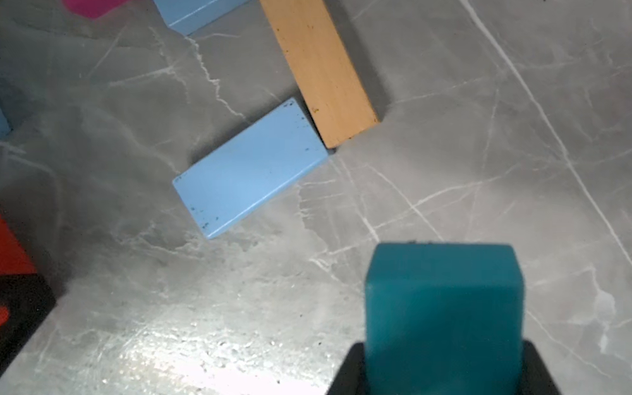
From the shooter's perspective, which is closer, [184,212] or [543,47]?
[543,47]

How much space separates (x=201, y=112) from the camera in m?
0.21

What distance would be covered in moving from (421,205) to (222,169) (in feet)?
0.29

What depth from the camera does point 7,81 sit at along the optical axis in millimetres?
227

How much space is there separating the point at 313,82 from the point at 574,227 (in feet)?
0.44

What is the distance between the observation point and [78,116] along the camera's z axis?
0.22m

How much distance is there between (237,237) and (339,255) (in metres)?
0.05

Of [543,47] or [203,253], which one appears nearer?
[543,47]

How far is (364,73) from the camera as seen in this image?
194mm

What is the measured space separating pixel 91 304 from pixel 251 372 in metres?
0.08

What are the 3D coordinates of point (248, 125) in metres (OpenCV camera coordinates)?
(-0.029, -0.032, 0.207)

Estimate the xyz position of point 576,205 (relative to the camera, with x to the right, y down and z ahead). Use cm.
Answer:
(12.1, 0.5, 18.0)

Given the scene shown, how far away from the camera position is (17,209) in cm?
23.1

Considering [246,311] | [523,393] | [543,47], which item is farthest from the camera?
[246,311]

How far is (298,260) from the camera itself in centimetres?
20.8

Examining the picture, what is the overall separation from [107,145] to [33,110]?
36mm

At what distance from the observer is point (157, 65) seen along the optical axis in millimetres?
213

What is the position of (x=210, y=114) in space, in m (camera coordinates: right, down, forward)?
(-0.046, -0.037, 0.210)

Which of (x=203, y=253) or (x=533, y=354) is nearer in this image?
(x=533, y=354)

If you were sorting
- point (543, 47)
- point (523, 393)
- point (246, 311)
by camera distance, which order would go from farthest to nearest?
point (246, 311) > point (543, 47) > point (523, 393)

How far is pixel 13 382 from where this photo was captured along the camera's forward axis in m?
0.24

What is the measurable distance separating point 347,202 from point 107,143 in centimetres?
11.2

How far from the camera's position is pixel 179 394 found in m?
0.22
